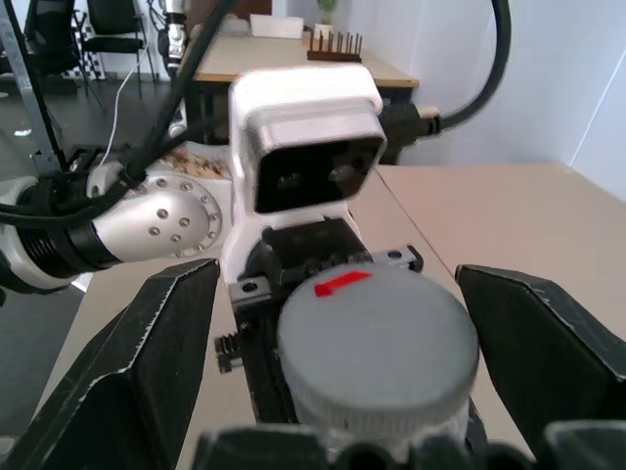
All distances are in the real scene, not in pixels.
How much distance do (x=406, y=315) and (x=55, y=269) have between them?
22.2 cm

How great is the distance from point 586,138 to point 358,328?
0.820m

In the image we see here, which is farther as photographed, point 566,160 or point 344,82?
point 566,160

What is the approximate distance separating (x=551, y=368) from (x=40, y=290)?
274 mm

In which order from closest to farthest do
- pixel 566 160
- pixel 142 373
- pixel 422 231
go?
pixel 142 373 → pixel 422 231 → pixel 566 160

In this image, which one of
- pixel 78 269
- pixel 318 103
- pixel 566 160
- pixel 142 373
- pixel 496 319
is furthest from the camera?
pixel 566 160

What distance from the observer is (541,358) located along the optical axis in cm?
7.0

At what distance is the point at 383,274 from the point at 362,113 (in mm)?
48

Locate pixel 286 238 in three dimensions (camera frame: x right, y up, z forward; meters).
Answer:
(-0.008, -0.001, 0.141)

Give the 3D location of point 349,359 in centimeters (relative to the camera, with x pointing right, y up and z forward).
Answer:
(0.9, -2.7, 8.4)

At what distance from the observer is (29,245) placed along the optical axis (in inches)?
8.52

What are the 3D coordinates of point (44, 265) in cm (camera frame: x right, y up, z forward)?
(-15.5, -1.8, 22.5)

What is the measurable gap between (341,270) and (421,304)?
2.4 cm

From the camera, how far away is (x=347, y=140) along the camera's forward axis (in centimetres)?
11.0

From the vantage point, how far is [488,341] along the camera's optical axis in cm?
8.5

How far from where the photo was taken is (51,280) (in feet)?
0.770

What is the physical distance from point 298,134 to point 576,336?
0.078 metres

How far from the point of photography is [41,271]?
0.742 feet

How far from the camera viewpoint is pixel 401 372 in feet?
0.267

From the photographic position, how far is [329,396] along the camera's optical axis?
0.077m

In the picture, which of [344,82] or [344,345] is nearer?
[344,345]

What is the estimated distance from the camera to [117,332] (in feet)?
0.208

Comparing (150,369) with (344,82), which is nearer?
(150,369)
